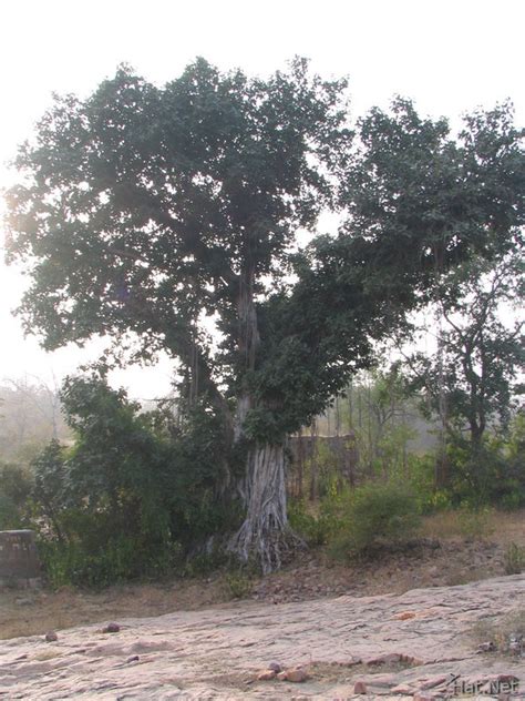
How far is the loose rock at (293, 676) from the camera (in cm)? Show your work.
Endpoints: (277, 676), (309, 675)
Actual size: about 22.8 cm
Apparent size = sqrt((309 - 277)^2 + (676 - 675)^2) = 32 px
Focal length: about 710 px
Depth = focal length * actual size / apparent size = 710 * 22.8 / 32 = 505.9 cm
